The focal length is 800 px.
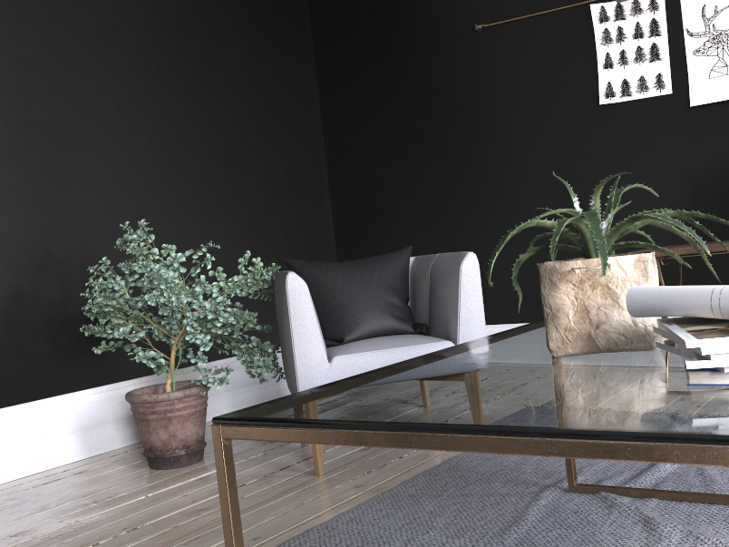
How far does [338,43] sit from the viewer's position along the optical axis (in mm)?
5559

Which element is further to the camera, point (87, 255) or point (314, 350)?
point (87, 255)

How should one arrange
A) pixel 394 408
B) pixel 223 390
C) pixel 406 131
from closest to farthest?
pixel 394 408, pixel 223 390, pixel 406 131

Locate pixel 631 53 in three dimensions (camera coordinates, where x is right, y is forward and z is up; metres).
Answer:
(1.46, 4.37, 1.20)

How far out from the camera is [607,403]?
113 cm

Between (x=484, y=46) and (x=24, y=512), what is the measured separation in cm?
356

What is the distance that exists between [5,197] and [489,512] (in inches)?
106

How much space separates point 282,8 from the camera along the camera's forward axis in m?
5.47

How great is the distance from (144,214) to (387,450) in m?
1.96

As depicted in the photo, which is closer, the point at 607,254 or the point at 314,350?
the point at 607,254

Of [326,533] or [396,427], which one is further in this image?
[326,533]

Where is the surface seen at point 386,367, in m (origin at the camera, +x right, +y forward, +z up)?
(0.05, 1.77, -0.21)

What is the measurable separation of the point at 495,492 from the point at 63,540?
144 cm

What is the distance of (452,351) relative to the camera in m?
1.92

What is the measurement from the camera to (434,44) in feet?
16.8

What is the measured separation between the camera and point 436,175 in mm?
5175

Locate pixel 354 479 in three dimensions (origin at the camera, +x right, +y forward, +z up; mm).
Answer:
(-35, 3016, -771)

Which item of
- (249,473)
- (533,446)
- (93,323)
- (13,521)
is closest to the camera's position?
(533,446)

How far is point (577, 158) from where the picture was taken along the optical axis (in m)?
4.60

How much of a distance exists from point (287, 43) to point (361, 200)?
1175mm

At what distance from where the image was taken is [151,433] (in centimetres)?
350

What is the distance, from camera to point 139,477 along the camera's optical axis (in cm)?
344

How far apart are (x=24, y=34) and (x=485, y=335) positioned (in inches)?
104
